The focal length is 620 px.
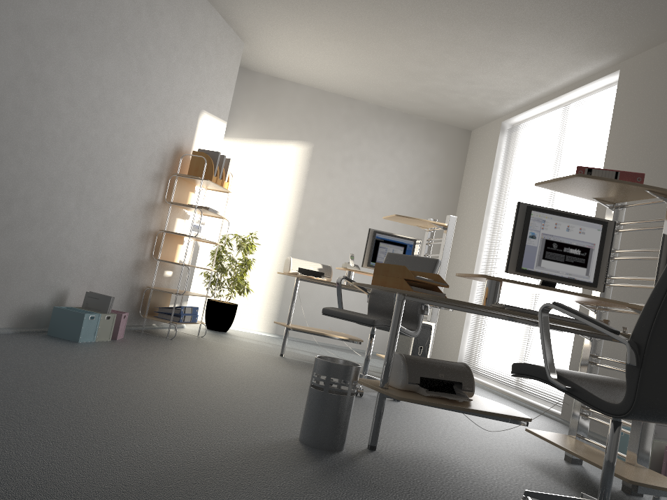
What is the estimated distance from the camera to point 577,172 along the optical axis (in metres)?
3.18

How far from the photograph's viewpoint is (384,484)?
7.58 ft

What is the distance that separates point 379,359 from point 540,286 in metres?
4.25

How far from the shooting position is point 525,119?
6.83 meters

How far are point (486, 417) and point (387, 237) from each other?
321 centimetres

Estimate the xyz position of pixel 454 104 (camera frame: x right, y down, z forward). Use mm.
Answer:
(1363, -1648, 6985)

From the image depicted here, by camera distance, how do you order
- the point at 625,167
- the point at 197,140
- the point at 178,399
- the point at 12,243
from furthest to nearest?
the point at 197,140 → the point at 625,167 → the point at 12,243 → the point at 178,399

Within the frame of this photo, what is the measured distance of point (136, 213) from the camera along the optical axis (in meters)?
5.08

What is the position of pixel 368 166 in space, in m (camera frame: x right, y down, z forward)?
(0.43, -1.02, 7.53)

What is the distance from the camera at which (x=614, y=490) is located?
9.72 ft

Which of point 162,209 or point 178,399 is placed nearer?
point 178,399

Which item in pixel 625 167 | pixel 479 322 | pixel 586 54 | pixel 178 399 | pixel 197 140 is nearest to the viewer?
pixel 178 399

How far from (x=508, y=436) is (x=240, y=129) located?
15.5 feet

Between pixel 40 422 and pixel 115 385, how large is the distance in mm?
830

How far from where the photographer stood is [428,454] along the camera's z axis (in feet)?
9.63

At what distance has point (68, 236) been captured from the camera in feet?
14.2

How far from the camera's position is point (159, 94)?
5089 mm

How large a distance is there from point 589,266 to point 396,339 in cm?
113

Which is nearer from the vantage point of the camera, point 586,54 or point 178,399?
point 178,399

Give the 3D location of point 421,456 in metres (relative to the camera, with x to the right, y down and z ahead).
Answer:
(0.40, 0.95, 2.87)

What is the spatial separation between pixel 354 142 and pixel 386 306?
3.33 metres

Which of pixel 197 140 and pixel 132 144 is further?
pixel 197 140

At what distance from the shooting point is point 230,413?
9.68ft
